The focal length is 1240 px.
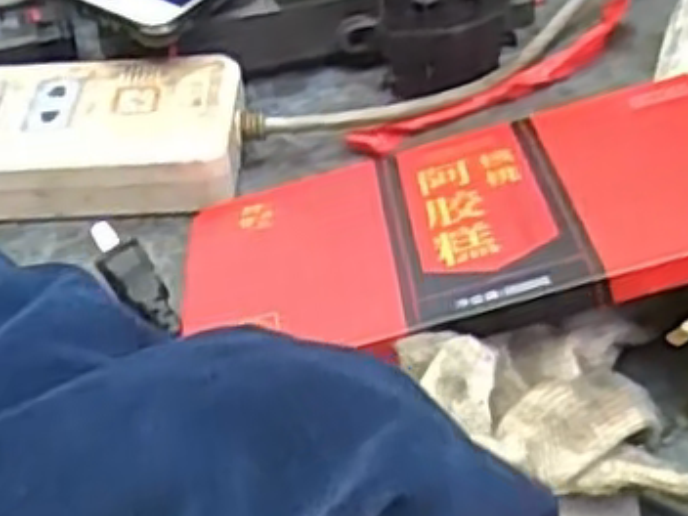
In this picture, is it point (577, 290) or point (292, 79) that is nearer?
point (577, 290)

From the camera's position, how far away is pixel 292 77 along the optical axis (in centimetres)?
55.3

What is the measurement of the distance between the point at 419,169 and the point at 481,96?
9.2cm

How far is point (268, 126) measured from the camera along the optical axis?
0.505m

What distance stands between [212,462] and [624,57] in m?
0.381

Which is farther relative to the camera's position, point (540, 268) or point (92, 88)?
point (92, 88)

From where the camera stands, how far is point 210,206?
48.0cm

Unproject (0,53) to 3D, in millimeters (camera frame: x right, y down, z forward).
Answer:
(-151, -90, 541)

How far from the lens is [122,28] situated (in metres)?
0.506

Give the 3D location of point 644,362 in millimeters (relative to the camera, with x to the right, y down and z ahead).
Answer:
(97, 34, 407)

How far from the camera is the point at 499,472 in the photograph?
221mm

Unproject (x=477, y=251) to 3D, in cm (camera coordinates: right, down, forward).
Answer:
(4.2, -0.2, 39.0)

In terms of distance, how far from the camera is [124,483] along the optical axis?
21.3 centimetres

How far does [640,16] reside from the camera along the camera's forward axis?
56.6cm

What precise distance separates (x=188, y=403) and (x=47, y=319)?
6.6cm

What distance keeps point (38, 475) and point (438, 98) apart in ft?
1.086

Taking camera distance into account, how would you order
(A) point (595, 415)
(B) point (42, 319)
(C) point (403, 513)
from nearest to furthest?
1. (C) point (403, 513)
2. (B) point (42, 319)
3. (A) point (595, 415)

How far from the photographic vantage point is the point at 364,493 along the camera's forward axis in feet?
0.643

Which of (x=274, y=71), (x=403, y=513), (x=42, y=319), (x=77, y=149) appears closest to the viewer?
(x=403, y=513)

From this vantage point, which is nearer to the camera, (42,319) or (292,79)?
(42,319)

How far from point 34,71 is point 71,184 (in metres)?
0.069

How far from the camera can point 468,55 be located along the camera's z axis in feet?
1.675

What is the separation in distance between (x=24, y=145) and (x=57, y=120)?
0.67 inches
